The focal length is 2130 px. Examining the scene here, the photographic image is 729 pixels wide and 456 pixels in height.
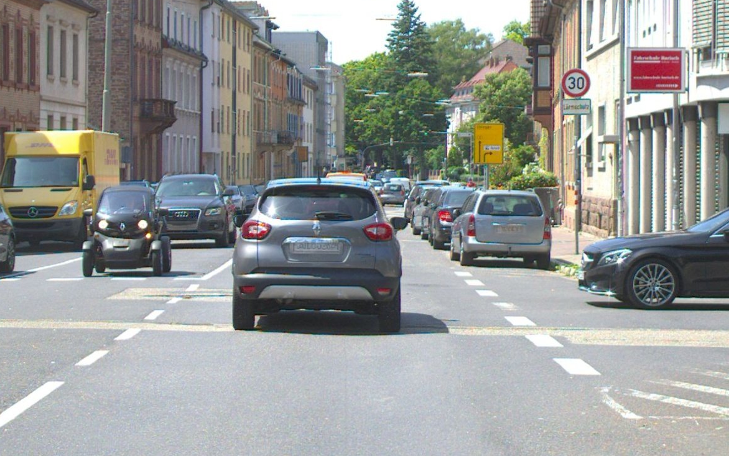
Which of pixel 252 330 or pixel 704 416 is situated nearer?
pixel 704 416

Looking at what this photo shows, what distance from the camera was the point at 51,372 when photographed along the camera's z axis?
16.4m

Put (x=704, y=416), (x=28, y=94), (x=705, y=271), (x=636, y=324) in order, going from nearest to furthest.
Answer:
(x=704, y=416)
(x=636, y=324)
(x=705, y=271)
(x=28, y=94)

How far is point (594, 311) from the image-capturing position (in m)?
25.0

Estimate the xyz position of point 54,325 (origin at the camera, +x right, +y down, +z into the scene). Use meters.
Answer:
(-3.11, 0.97, 21.37)

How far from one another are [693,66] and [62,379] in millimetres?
23127

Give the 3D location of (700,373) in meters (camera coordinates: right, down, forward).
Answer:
(2.69, 1.16, 17.09)

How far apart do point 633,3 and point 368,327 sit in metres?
31.0

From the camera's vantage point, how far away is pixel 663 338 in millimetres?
21207

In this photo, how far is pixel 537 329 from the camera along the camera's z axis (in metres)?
22.1

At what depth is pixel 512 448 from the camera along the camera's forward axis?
11987 millimetres

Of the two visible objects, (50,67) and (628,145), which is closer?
(628,145)

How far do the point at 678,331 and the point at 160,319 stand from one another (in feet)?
17.9

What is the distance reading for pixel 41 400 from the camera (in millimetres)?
14242

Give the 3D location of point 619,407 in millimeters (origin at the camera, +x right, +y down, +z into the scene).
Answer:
(1726, 1201, 14423)

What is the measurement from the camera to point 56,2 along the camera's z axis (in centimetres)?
7524

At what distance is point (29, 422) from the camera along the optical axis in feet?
42.3

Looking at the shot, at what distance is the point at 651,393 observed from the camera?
15.4 meters

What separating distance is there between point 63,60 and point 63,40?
0.71m

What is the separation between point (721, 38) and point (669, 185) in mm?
10331

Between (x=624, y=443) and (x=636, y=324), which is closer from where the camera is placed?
(x=624, y=443)

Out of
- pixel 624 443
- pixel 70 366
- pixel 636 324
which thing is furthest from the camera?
pixel 636 324

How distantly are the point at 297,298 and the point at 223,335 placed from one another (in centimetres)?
133
